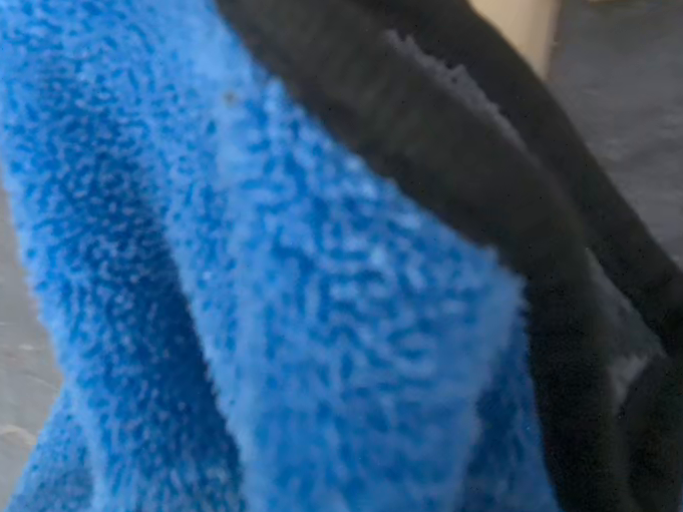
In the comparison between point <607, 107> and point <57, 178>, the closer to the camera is point <57, 178>.
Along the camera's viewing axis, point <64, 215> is 7.6 cm out.
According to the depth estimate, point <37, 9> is 6.8 cm from the camera.
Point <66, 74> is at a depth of 7.0 cm.
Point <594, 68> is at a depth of 17.2 cm.
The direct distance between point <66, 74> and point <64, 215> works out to 1.5 cm.
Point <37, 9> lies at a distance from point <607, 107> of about 14.5 cm.
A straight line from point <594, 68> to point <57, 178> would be 14.3 cm long.
